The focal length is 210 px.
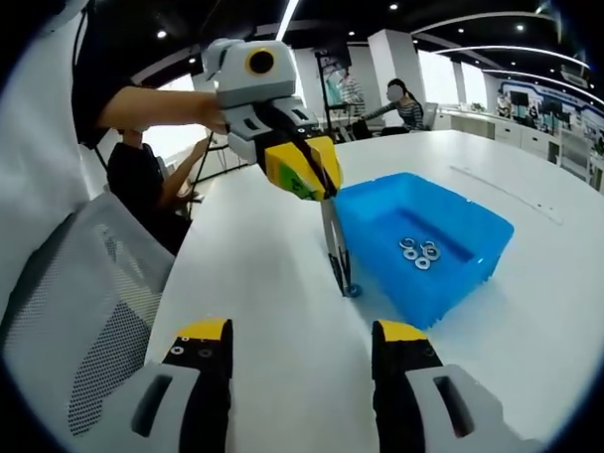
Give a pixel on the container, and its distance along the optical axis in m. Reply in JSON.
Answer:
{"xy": [452, 268], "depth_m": 0.159}

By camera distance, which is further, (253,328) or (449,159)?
(449,159)

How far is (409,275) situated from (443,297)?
0.027 m

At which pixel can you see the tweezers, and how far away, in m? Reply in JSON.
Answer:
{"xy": [333, 238], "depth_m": 0.147}

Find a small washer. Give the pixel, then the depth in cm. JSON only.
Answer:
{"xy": [352, 290], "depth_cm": 17.4}

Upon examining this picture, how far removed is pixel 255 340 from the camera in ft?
0.490

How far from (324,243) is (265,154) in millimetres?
139

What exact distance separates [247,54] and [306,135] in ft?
0.316

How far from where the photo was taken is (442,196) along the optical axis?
0.639 feet

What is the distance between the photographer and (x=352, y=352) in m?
0.125

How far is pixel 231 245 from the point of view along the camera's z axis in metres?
0.283

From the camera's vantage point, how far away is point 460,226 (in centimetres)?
17.5

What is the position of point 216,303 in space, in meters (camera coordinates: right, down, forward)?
(-0.088, 0.079, 0.192)

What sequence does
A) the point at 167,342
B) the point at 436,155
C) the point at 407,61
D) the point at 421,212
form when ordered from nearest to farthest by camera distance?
the point at 167,342 < the point at 421,212 < the point at 436,155 < the point at 407,61

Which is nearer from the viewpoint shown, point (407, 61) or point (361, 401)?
point (361, 401)

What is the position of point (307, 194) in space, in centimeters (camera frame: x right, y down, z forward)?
(0.3, -2.0, 12.6)

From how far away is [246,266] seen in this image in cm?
23.6

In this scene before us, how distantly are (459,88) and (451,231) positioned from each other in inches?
248.70

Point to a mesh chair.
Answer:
[75, 324]

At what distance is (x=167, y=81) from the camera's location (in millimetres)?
2925

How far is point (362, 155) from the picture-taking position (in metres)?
0.552
